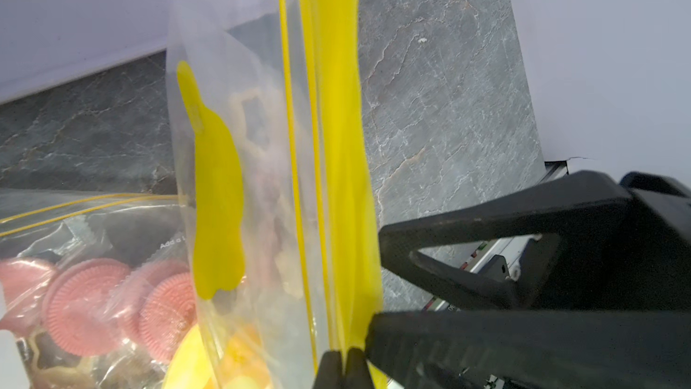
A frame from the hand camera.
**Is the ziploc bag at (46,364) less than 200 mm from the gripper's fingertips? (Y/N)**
Y

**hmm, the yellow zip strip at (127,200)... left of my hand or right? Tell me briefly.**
Left for the yellow zip strip at (127,200).

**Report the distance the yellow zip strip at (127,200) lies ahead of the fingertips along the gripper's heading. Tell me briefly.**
About 105 mm along the axis.

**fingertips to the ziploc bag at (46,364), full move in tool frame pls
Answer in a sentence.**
It's 135 mm to the left, 46 mm down and 34 mm forward.

